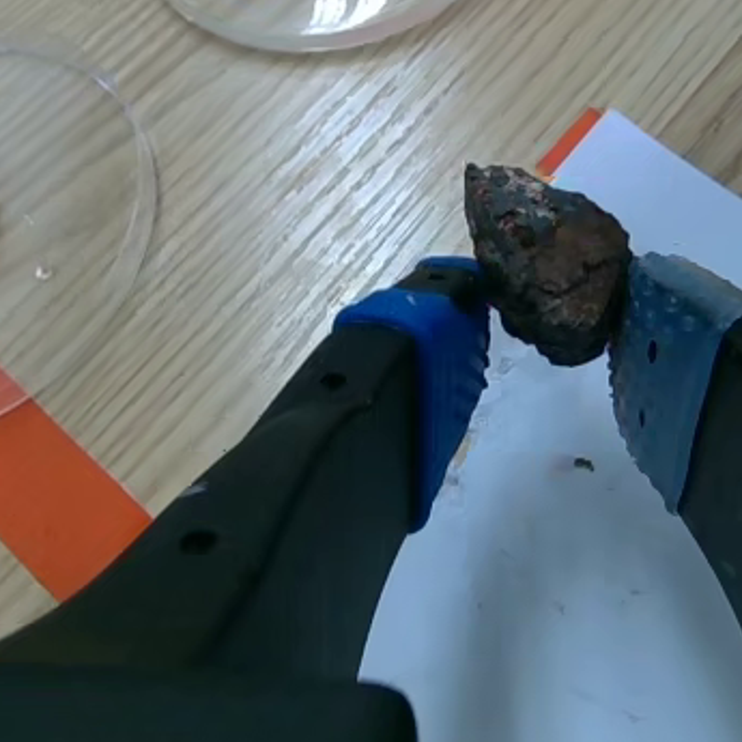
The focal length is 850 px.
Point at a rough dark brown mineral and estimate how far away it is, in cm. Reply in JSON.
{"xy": [555, 257], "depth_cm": 11.5}
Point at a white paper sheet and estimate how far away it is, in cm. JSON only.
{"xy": [555, 633], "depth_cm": 13.5}
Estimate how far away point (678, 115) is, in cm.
17.2
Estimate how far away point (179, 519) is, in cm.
7.7
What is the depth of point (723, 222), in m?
0.161
